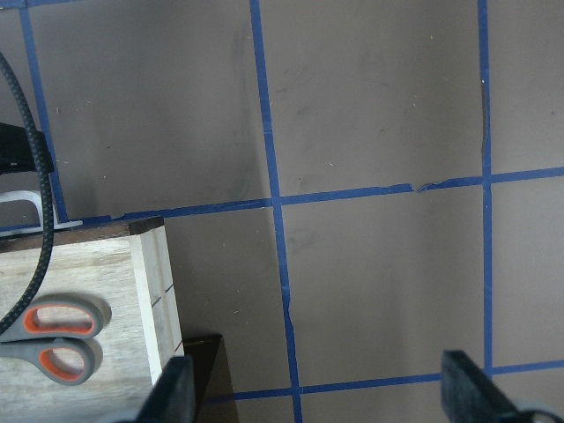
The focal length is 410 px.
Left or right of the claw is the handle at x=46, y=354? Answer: left
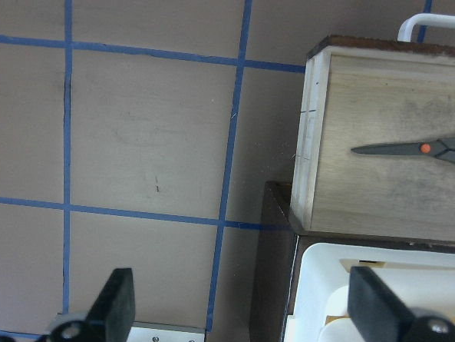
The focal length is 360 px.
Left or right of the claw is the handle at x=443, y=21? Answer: right
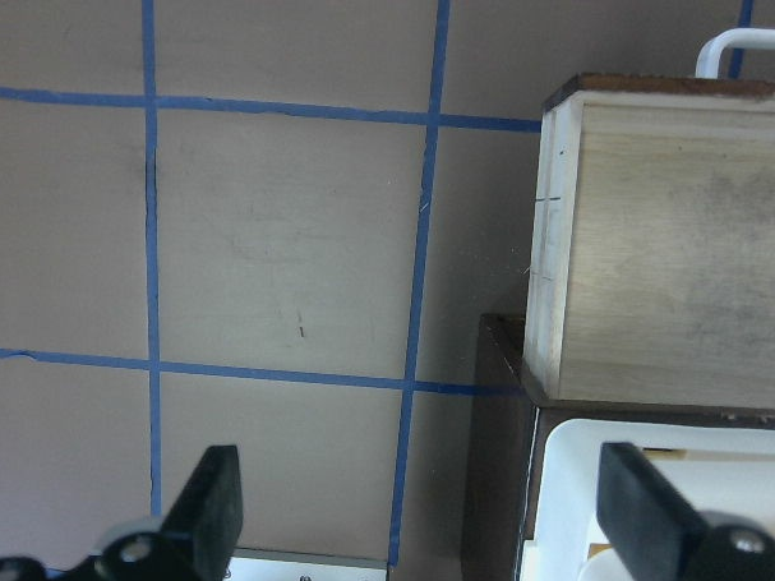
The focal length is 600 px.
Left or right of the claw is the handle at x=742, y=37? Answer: right
